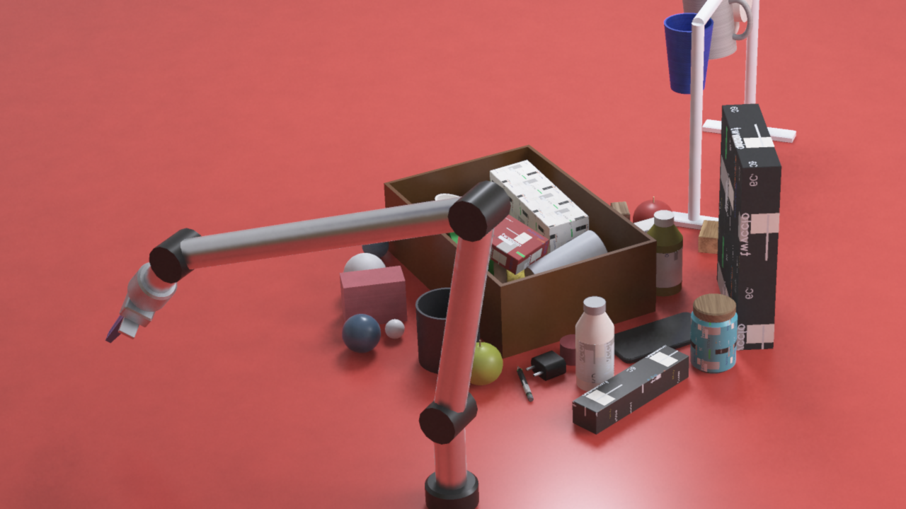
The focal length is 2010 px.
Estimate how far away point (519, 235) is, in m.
2.979
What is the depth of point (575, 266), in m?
2.887
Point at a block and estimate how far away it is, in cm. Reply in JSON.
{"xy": [374, 294], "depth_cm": 296.7}
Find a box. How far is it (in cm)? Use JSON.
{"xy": [517, 245], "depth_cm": 296.0}
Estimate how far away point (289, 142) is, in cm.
355.5
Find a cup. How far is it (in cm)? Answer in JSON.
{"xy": [683, 50], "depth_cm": 309.9}
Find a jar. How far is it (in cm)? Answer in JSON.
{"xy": [713, 334], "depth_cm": 280.1}
